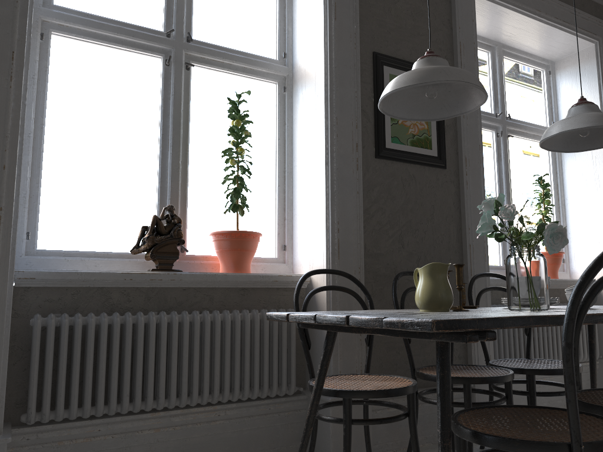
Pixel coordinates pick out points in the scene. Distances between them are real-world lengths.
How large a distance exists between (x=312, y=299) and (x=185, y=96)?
1265mm

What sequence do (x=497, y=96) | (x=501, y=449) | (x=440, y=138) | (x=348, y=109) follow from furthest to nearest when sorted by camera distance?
1. (x=497, y=96)
2. (x=440, y=138)
3. (x=348, y=109)
4. (x=501, y=449)

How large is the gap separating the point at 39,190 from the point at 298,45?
5.24ft

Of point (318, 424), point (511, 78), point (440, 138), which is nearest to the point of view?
point (318, 424)

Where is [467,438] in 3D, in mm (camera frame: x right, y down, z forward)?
(360, 534, 1311)

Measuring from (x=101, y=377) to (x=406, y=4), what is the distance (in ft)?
8.54

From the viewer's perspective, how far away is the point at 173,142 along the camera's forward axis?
105 inches

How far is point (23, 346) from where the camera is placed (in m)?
2.10

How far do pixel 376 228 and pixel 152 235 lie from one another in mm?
1146

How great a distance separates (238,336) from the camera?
2451 millimetres

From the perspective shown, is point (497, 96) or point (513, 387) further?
point (497, 96)

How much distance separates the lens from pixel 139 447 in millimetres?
2256

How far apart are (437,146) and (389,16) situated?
0.81 meters

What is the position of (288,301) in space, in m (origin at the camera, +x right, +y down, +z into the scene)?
(-0.18, 0.40, 2.73)

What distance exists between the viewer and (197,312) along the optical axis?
2.37 metres

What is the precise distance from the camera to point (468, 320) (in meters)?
1.24

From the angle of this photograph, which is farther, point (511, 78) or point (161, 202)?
point (511, 78)

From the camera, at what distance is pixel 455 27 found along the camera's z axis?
3.29 metres

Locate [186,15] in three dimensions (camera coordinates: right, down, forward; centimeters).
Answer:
(-74, -114, 283)

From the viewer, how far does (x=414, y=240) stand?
294cm

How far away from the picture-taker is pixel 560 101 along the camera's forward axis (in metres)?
4.37

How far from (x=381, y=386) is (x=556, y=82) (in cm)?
350
